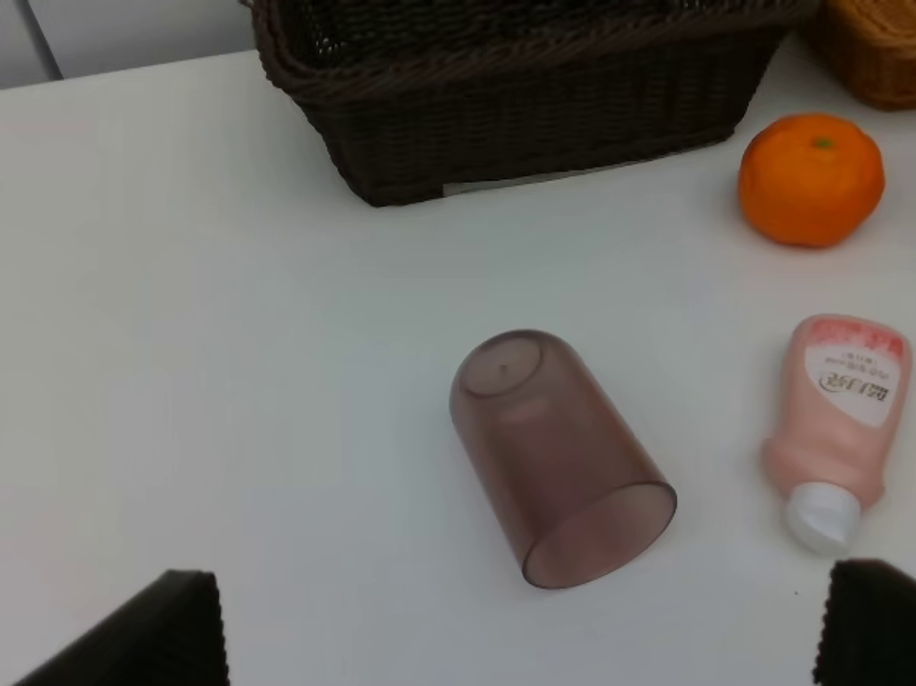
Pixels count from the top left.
Input: Turning the image 90 degrees counterclockwise, in which half would the pink bottle located at 846,364 land, bottom or top?
1) bottom
2) top
Output: 2)
Input: Where, left or right, would the orange located at 813,178 be in a top-bottom flipped copy of the picture?
1) right
2) left
Output: 1)
Input: Which side of the pink bottle located at 846,364 is its near side to the gripper, left or right, as the camera sees it?
1) right
2) left
Output: 2)
